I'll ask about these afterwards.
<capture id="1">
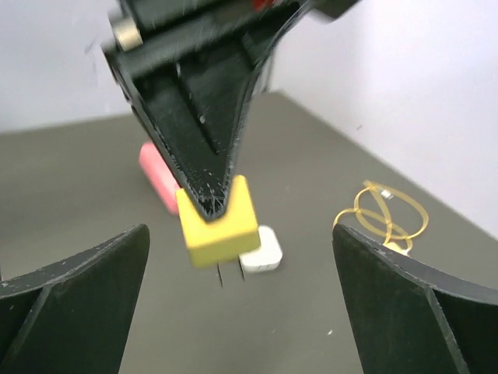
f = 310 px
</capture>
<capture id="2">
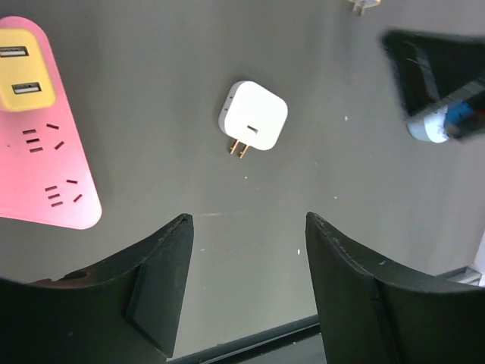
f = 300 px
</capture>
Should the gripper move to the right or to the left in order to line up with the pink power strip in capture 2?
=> Left
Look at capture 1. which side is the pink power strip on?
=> Left
